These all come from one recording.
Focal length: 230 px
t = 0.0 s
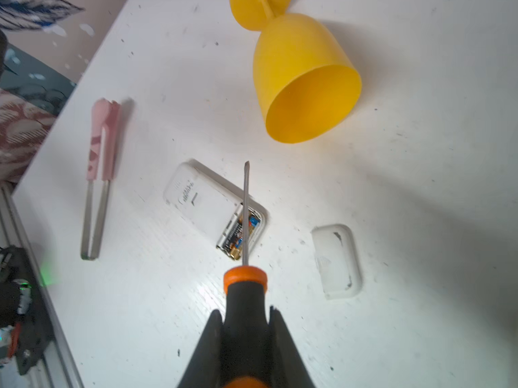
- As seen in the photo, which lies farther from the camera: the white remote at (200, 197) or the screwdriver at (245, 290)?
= white remote
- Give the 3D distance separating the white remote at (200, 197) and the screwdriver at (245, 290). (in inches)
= 7
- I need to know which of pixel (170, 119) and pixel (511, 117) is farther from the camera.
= pixel (170, 119)
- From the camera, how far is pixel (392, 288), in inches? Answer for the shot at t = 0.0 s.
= 7
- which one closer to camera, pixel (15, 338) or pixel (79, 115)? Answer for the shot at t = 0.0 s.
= pixel (15, 338)
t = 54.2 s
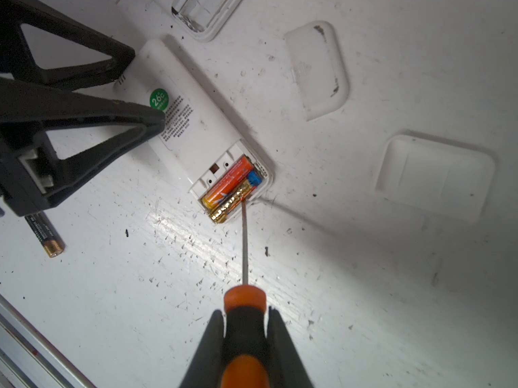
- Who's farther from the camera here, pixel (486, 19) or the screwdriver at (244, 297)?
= pixel (486, 19)
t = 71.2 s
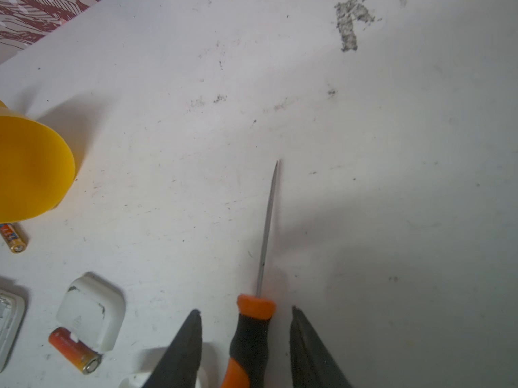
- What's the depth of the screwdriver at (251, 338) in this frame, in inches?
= 4
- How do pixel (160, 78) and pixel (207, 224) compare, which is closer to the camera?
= pixel (207, 224)
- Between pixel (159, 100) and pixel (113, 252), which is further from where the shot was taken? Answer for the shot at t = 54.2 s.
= pixel (113, 252)
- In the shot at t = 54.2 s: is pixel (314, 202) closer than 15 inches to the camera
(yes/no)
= yes
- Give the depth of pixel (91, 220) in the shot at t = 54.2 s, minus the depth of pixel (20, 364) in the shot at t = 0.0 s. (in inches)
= -5
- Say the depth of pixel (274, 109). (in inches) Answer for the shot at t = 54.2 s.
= 6
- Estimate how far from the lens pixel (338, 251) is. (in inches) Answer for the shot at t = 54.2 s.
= 6
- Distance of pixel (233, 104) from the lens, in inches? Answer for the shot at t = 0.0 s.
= 11
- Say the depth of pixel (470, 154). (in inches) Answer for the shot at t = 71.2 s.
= 5
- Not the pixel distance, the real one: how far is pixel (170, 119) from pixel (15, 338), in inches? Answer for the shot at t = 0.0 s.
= 15
